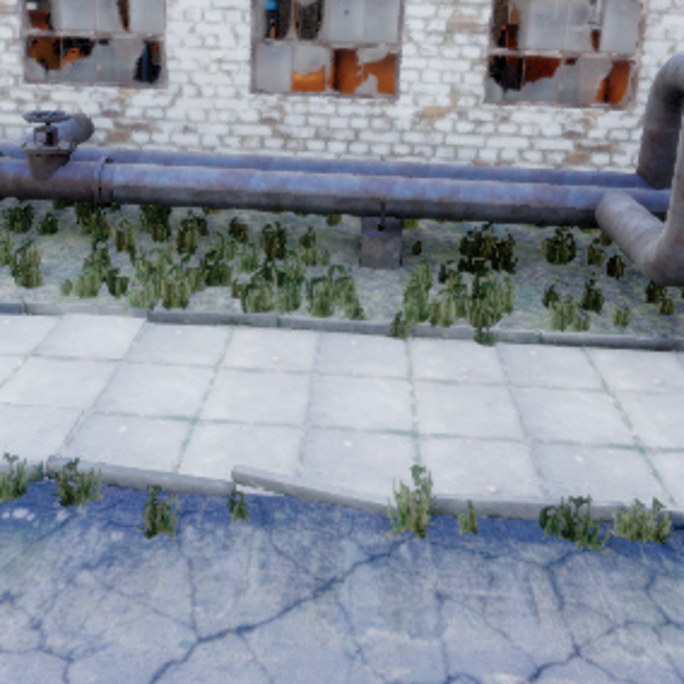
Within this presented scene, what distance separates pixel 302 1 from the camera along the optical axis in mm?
29290

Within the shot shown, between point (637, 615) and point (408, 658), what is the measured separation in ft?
5.16

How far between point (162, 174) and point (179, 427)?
472 cm

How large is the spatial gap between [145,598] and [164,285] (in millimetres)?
4536

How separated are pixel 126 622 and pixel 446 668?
1.97m

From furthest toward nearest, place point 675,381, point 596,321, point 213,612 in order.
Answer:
point 596,321 > point 675,381 > point 213,612

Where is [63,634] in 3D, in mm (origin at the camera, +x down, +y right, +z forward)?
(1706, -1698, 5140)

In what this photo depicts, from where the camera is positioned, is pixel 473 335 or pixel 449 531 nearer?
pixel 449 531

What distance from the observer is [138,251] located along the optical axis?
11253mm

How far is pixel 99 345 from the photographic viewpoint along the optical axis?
27.8 ft

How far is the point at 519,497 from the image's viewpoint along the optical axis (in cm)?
630

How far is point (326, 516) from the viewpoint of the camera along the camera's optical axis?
623 centimetres

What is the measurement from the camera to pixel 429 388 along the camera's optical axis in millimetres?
8025

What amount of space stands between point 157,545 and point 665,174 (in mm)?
9038

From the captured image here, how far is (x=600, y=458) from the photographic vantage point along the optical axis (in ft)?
23.2

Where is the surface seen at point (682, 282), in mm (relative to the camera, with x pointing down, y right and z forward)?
(-691, 3664, 8401)

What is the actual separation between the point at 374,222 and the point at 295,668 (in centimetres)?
731

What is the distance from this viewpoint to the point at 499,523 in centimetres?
625

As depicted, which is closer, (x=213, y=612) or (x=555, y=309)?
(x=213, y=612)

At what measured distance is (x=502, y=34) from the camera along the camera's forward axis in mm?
27745

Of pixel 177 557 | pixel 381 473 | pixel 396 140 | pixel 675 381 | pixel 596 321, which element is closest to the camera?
pixel 177 557

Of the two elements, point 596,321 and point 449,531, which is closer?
point 449,531

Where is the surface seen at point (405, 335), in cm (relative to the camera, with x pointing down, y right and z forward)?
(-13, 72, 891)
